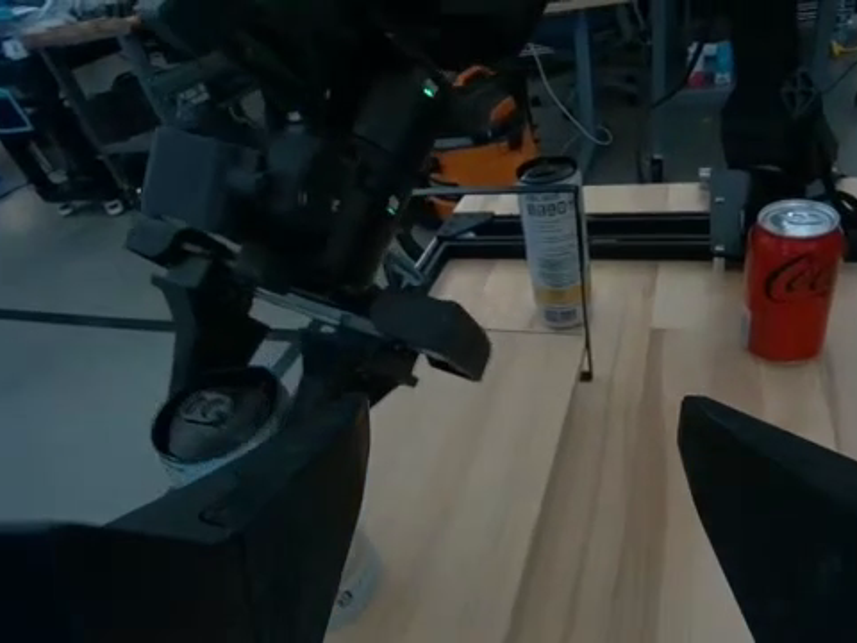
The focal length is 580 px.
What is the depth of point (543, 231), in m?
0.496
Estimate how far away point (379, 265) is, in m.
0.252
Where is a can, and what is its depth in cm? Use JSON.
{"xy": [795, 252], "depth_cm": 41.2}
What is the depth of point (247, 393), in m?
0.248
